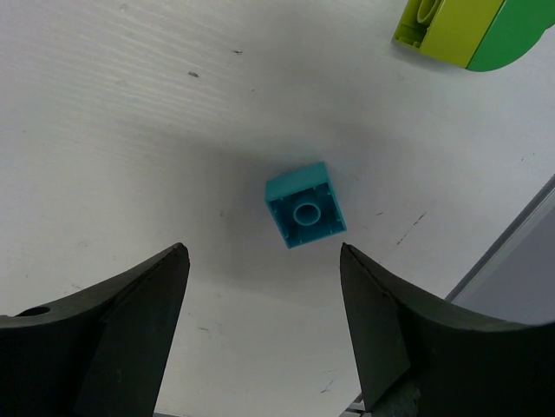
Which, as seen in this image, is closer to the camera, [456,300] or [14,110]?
[14,110]

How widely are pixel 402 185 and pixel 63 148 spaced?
17.5 centimetres

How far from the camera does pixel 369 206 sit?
0.621 feet

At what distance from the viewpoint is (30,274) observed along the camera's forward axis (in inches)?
8.47

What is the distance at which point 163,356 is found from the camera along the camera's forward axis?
0.119 metres

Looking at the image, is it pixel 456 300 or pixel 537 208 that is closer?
pixel 537 208

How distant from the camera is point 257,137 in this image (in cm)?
16.6

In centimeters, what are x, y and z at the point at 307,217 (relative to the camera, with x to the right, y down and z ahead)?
(1.4, 0.2, 16.7)

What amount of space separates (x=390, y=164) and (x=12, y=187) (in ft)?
0.658

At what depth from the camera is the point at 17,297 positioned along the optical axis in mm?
227

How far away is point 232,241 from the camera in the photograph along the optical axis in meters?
0.202

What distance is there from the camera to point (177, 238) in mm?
200

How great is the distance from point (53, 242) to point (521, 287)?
295mm

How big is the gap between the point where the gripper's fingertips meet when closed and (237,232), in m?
0.052

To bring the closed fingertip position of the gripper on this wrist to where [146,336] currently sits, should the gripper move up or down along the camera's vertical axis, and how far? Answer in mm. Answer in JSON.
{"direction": "down", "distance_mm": 21}

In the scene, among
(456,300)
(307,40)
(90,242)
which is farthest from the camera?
(456,300)

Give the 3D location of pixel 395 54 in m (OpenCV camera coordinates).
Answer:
(0.051, -0.069, 0.146)

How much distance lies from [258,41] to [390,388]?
0.443 ft

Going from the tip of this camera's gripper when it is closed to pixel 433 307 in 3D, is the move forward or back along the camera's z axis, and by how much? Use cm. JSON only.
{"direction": "back", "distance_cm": 6.9}

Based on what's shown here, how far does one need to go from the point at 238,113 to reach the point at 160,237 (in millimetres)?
89

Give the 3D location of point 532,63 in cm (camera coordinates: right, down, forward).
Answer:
(11.3, -6.6, 14.9)

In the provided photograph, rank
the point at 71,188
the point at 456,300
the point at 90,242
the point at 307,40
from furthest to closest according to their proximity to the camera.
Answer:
the point at 456,300, the point at 90,242, the point at 71,188, the point at 307,40

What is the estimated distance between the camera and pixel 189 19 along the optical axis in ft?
0.452

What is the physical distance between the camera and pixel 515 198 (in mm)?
188

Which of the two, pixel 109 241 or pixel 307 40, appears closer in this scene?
pixel 307 40

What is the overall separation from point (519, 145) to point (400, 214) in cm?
6.7

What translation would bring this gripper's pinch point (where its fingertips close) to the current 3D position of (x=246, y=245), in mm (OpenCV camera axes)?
(-12, 2, 54)
